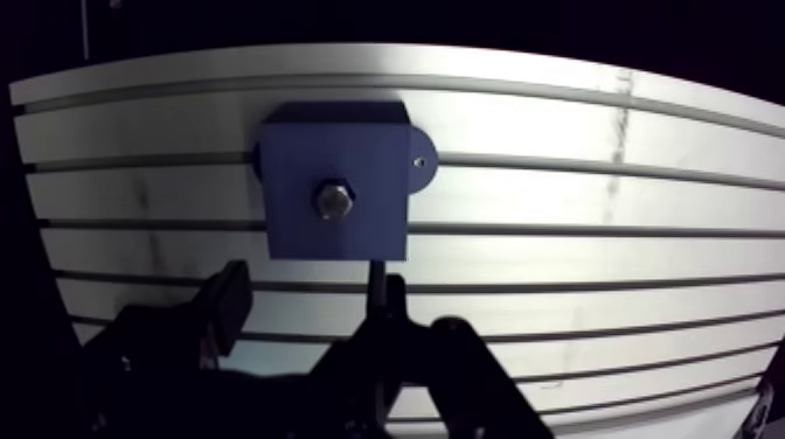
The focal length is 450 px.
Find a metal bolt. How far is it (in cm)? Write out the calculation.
Position in the image: (333, 194)
Edges: (334, 181), (334, 220)
Size in the image = 220 - 181 = 39 px
Real size ≈ 1.9 cm
Depth = focal length * real size / size in the image = 450 * 1.9 / 39 = 21.9 cm
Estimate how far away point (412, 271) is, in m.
0.324
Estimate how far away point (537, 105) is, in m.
0.272
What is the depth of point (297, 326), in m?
0.345
